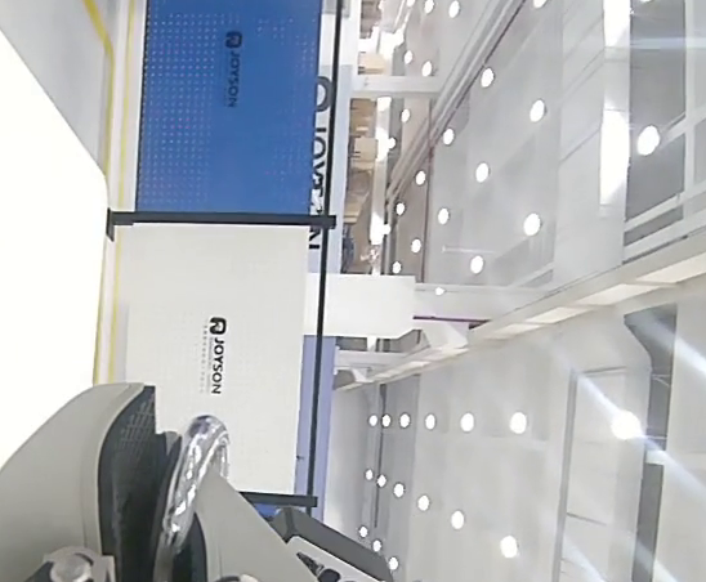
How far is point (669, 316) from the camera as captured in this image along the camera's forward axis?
639.0 centimetres

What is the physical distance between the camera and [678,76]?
21.148 feet

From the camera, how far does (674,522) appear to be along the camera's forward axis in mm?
5804

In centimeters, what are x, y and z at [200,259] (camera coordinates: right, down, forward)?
(-76.7, -18.1, 323.2)

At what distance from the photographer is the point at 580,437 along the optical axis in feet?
21.951

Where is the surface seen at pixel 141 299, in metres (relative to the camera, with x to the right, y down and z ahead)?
(-1.079, 0.010, 3.174)

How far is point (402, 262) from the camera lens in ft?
26.492

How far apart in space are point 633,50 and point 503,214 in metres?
1.722

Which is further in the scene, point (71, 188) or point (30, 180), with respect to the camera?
point (71, 188)

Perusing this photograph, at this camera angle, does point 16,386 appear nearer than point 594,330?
Yes

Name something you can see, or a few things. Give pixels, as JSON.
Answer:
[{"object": "silver shackle", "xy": [192, 483]}]

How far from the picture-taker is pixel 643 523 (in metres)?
6.011

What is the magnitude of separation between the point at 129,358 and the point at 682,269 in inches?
198.53

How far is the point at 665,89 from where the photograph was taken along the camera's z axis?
21.532 feet

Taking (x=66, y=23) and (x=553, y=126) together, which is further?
(x=553, y=126)

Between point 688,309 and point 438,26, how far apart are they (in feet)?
12.892

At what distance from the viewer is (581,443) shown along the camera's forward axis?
6676mm

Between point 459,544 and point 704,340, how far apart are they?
3.397 meters
